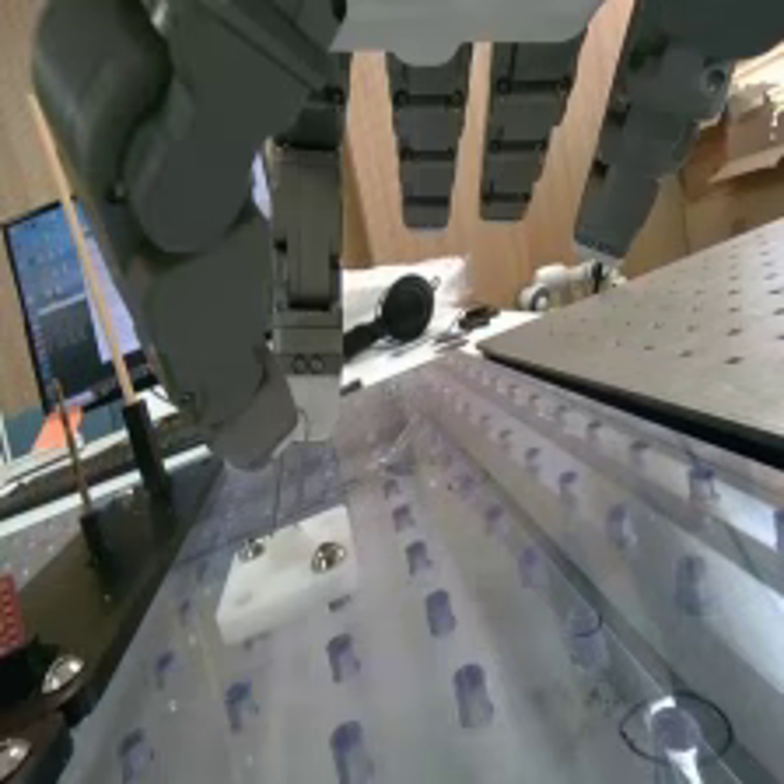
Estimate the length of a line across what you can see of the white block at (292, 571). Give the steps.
True span ≈ 3.9 cm
Endpoints: (222, 600), (352, 548)
Span in the image = √((352 - 222)² + (600 - 548)²) = 140 px
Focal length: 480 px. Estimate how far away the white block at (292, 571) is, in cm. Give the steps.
Depth = focal length · true span / span in the image = 480 · 3.9 / 140 = 13.4 cm
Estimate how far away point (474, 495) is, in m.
0.16
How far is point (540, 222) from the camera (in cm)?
285.4
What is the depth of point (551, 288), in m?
2.54
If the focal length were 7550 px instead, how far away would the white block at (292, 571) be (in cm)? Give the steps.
Depth = focal length · true span / span in the image = 7550 · 3.9 / 140 = 210.3 cm
